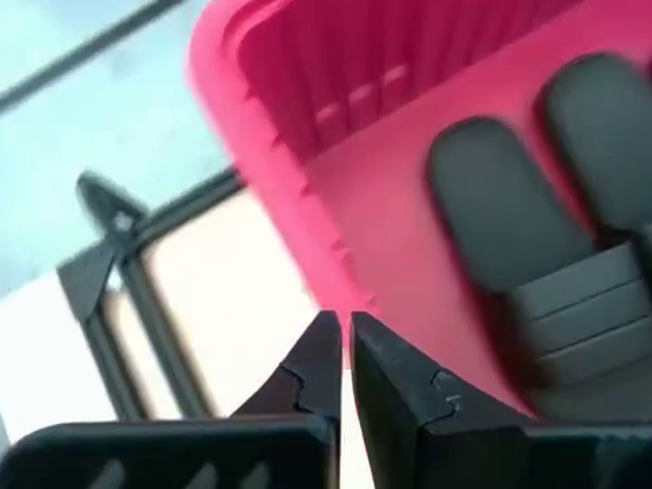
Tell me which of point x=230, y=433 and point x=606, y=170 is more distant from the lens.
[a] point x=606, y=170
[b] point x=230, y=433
a
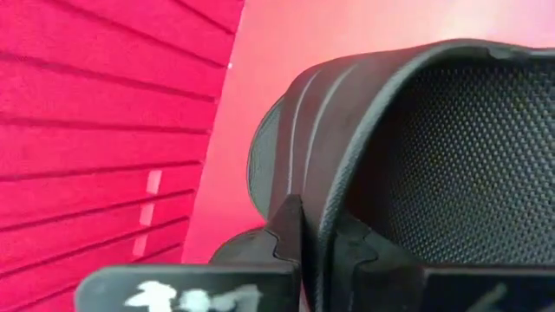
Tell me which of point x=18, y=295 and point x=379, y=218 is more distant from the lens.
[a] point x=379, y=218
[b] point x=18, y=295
b
